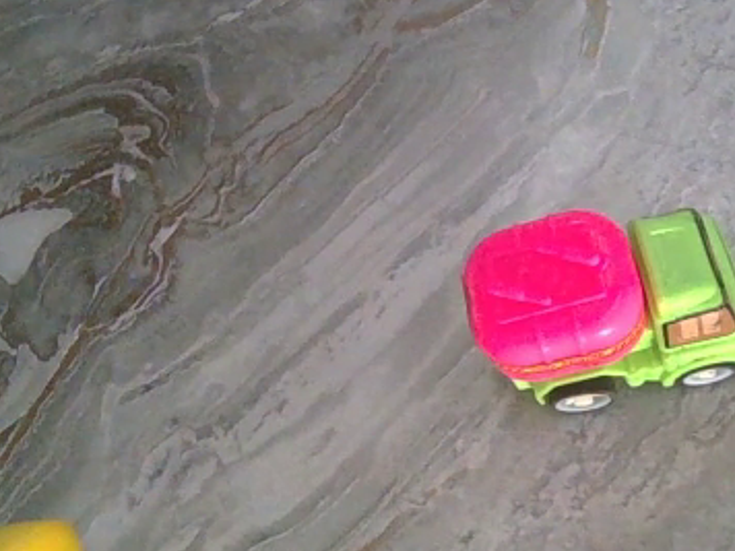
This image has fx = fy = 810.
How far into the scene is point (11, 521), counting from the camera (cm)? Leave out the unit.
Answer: 17.5
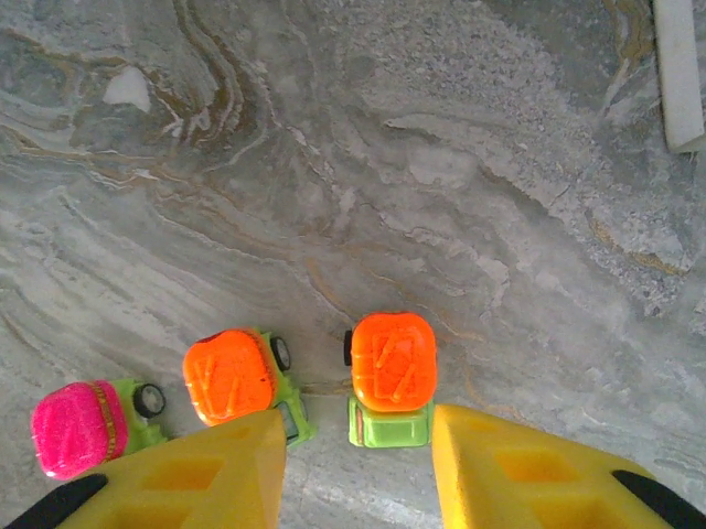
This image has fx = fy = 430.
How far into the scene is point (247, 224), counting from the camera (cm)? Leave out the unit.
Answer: 17.0
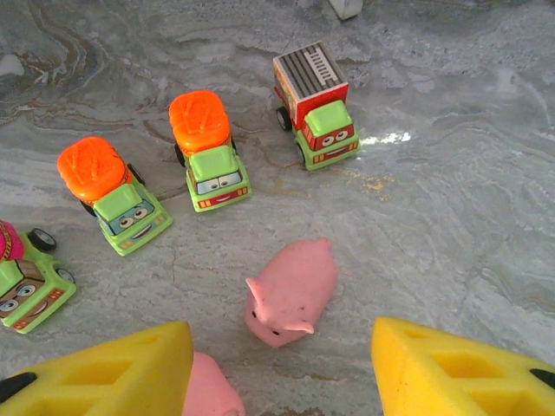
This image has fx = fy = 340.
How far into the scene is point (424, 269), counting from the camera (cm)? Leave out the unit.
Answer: 15.9
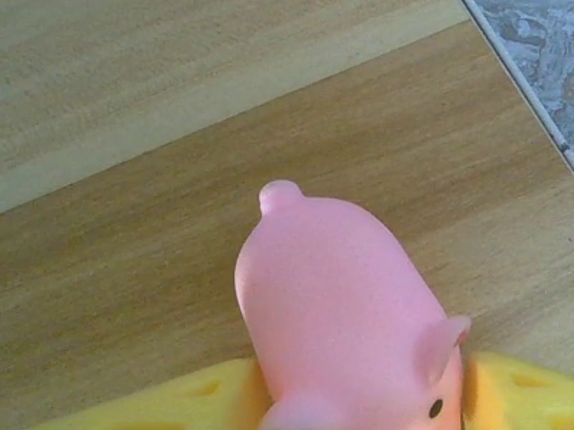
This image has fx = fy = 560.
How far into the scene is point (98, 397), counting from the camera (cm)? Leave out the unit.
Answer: 11.3
